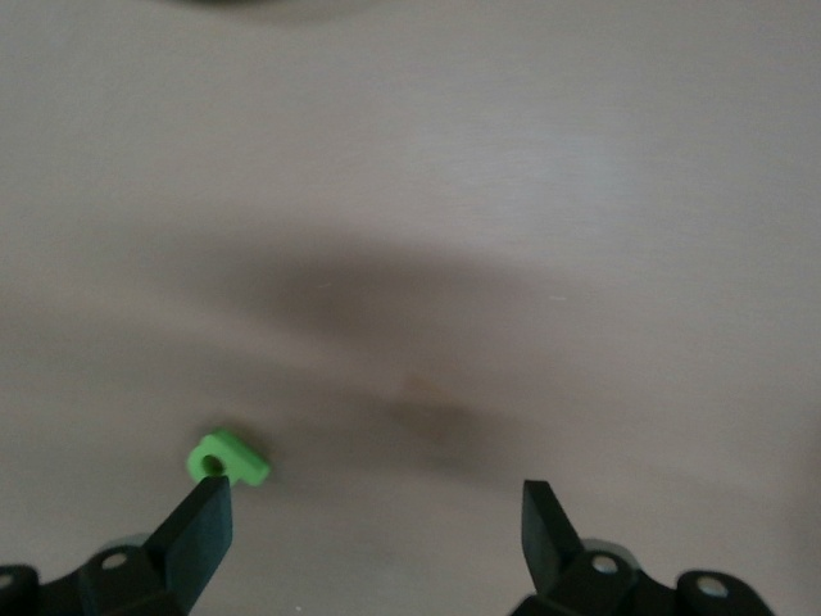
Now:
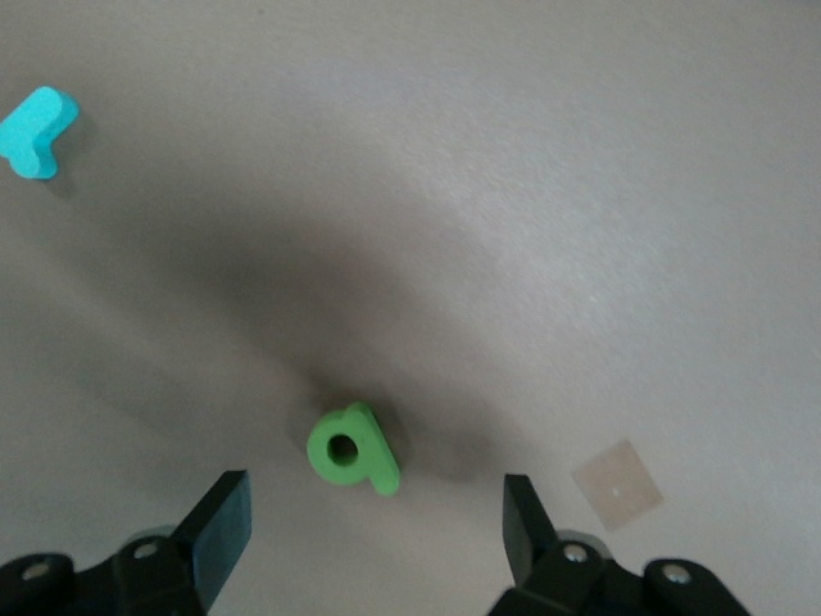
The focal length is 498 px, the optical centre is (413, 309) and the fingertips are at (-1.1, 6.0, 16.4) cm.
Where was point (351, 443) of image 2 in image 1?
[223, 459]
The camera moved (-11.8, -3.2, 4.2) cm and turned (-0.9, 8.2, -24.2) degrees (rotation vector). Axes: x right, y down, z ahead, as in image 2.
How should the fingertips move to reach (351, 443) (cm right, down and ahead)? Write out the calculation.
In image 1: (223, 459)
Lens distortion: small
Without the rotation = (223, 459) rotated by (0.9, -8.2, 24.2) degrees = (91, 349)
Disparity in x = 91 - 351 = -260 px
Pixels from centre = 91 - 413 = -322 px
Depth = (focal length · move right - pixels from centre · move ahead) / disparity = (498 · (-11.8) - (-322) · 4.2) / (-260) = (-5876.4 - (-1352.4)) / (-260) = -4524 / (-260) = 17.4 cm
Right of the camera = (x - centre x) · depth / focal length = (351 - 413) · 17.4 / 498 = -2.2 cm
Down from the camera = (y - centre y) · depth / focal length = (443 - 309) · 17.4 / 498 = 4.7 cm
From the fingertips = (right, down, depth) - fingertips = (-2.2, 4.7, 17.4) - (-1.1, 6.0, 16.4) = (-1.1, -1.3, 1.0) cm
If I closed now, would that point be between the fingertips? maybe
